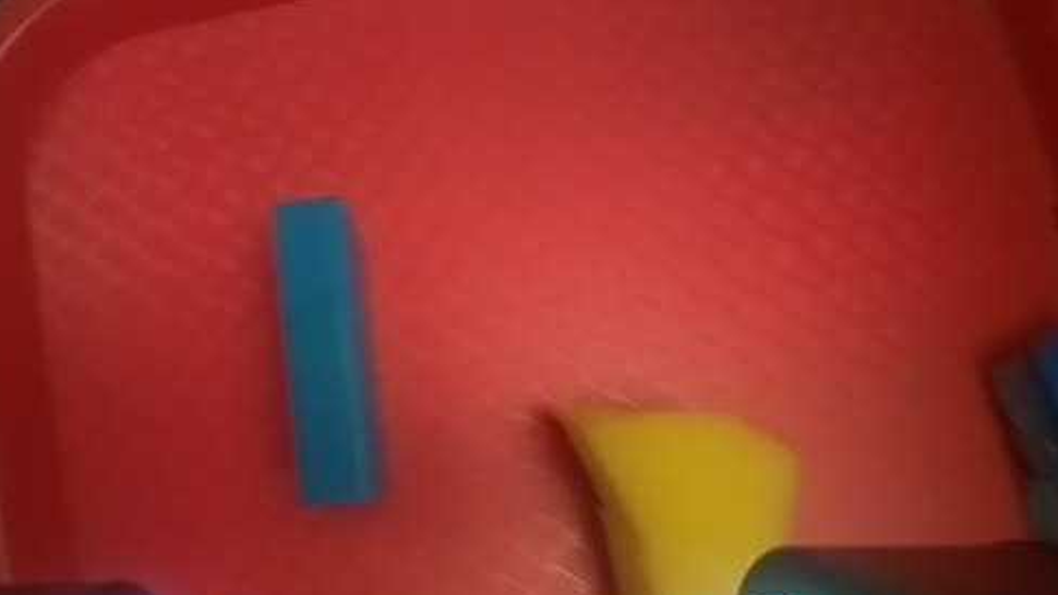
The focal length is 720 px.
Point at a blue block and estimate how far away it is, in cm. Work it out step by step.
Location: (317, 249)
Opposite edges: (310, 202), (343, 505)
Size in the image = √((343 − 310)² + (505 − 202)²) = 305 px
Physical size ≈ 6.2 cm
Distance = focal length × physical size / size in the image = 720 × 6.2 / 305 = 14.6 cm
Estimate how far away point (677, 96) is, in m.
0.18
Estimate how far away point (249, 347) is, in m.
0.17
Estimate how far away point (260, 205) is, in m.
0.18
